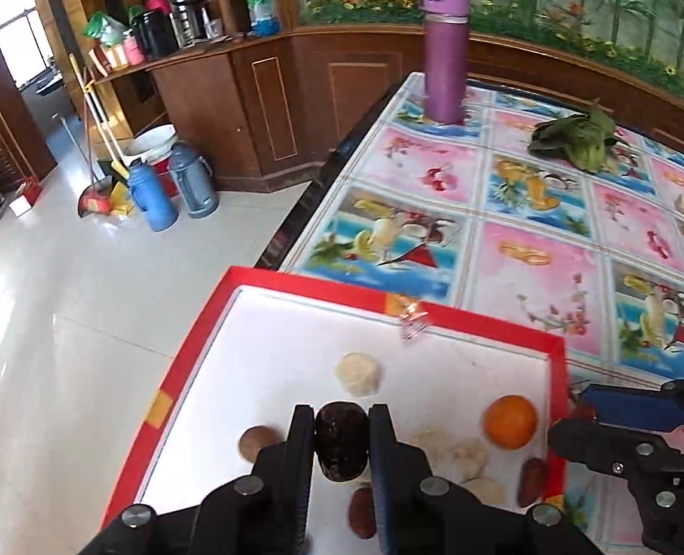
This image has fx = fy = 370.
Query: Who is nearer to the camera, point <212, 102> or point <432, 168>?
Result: Point <432, 168>.
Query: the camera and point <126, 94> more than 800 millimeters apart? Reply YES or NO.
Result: YES.
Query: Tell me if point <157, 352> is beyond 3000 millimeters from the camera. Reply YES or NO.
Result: NO.
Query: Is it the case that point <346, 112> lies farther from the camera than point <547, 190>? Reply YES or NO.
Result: YES.
